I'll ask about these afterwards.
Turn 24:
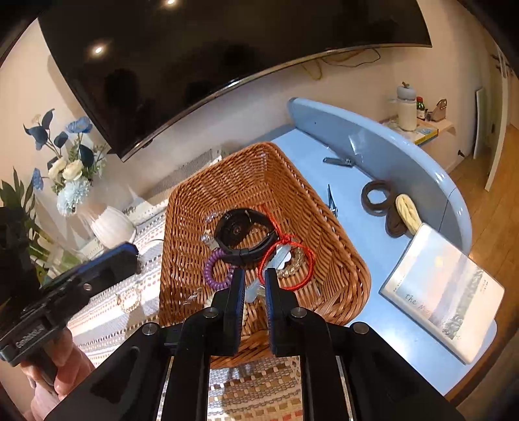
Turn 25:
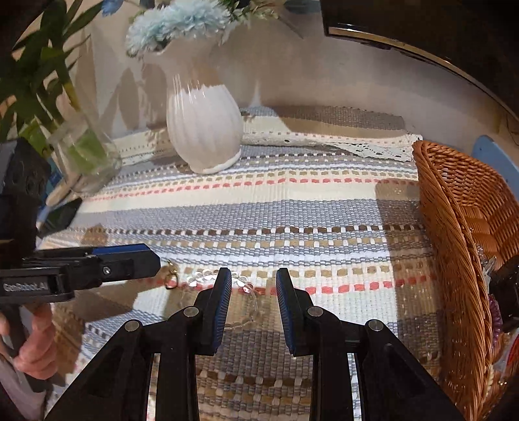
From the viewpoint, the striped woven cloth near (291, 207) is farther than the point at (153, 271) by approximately 3 inches.
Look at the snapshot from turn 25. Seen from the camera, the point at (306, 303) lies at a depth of 4 inches.
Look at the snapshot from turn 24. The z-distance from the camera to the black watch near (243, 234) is 10 inches.
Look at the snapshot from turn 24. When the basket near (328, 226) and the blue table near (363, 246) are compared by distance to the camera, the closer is the basket.
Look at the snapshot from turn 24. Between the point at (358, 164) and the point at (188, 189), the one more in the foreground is the point at (358, 164).
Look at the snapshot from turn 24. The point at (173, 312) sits 7 inches from the camera.
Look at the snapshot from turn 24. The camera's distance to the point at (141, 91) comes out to 10 inches.
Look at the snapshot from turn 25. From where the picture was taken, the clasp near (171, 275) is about 6 inches away.
